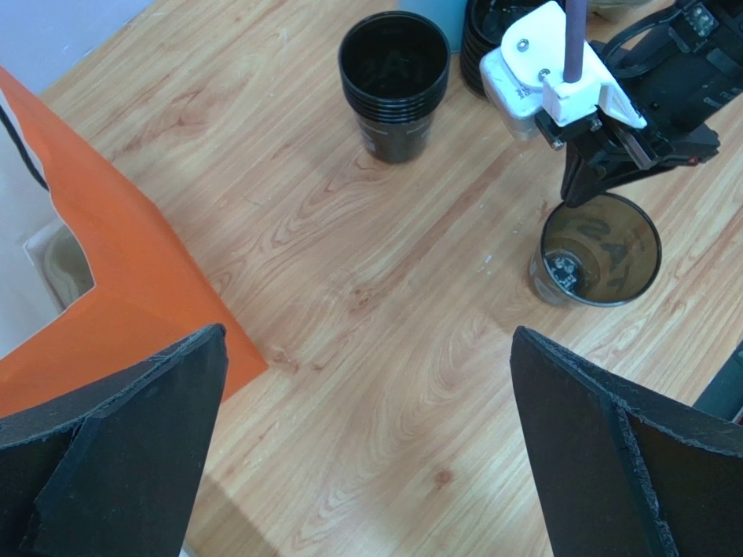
What's the approach distance from the fingertips to the bag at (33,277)? Roughly 0.203 m.
Does the end effector have to travel left to line up with the bag? Return a boolean. True
